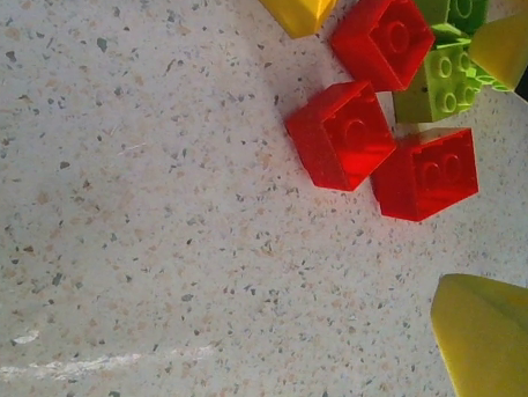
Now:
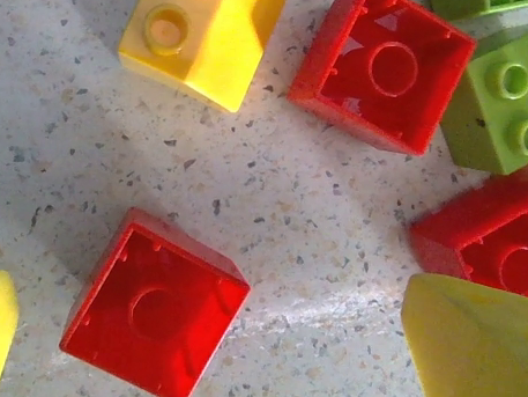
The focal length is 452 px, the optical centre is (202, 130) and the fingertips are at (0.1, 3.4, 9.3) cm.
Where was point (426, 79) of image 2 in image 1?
[410, 50]
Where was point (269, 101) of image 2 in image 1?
[315, 43]
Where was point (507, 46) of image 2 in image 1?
[442, 49]
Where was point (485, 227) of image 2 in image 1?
[423, 143]
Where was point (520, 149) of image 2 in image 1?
[443, 107]
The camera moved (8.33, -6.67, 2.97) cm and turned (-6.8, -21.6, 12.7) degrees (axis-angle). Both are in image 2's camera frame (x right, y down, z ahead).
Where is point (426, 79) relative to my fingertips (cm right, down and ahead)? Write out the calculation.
Match in image 1: (410, 50)
Lens distortion: small
Without the rotation = (410, 50) rotated by (6.8, 21.6, -12.7) degrees = (648, -125)
Disparity in x = 648 - 426 = 222 px
Pixels from centre = 648 - 202 = 446 px
Depth = (focal length * move right - pixels from centre * move ahead) / disparity = (452 * 8.33 - 446 * 2.97) / 222 = (3765.16 - 1324.62) / 222 = 2440.54 / 222 = 11.0 cm
Right of the camera = (x - centre x) * depth / focal length = (426 - 202) * 11.0 / 452 = 5.5 cm
Down from the camera = (y - centre y) * depth / focal length = (79 - 130) * 11.0 / 452 = -1.2 cm
From the fingertips = (right, down, depth) - fingertips = (5.5, -1.2, 11.0) - (0.1, 3.4, 9.3) = (5.4, -4.6, 1.7) cm
Between the fingers? no
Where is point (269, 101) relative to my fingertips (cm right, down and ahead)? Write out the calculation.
Match in image 1: (315, 43)
Lens distortion: small
Without the rotation = (315, 43) rotated by (6.8, 21.6, -12.7) degrees = (497, -87)
Disparity in x = 497 - 269 = 228 px
Pixels from centre = 497 - 202 = 295 px
Depth = (focal length * move right - pixels from centre * move ahead) / disparity = (452 * 8.33 - 295 * 2.97) / 228 = (3765.16 - 876.15) / 228 = 2889.01 / 228 = 12.7 cm
Right of the camera = (x - centre x) * depth / focal length = (269 - 202) * 12.7 / 452 = 1.9 cm
Down from the camera = (y - centre y) * depth / focal length = (101 - 130) * 12.7 / 452 = -0.8 cm
From the fingertips = (right, down, depth) - fingertips = (1.9, -0.8, 12.7) - (0.1, 3.4, 9.3) = (1.8, -4.2, 3.4) cm
Between the fingers? no
